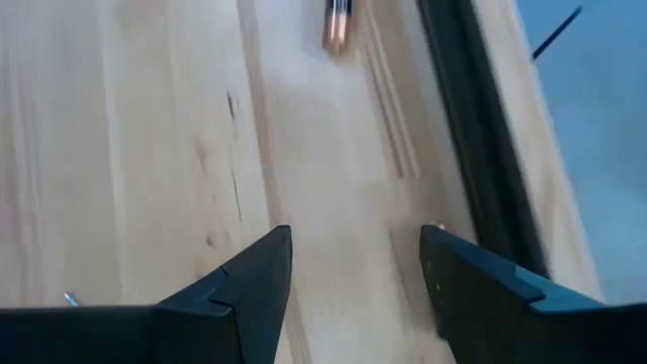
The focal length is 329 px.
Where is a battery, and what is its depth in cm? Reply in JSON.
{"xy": [337, 25], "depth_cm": 16.5}
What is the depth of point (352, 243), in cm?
15.8
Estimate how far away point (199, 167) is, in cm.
17.6
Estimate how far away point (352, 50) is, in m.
0.171
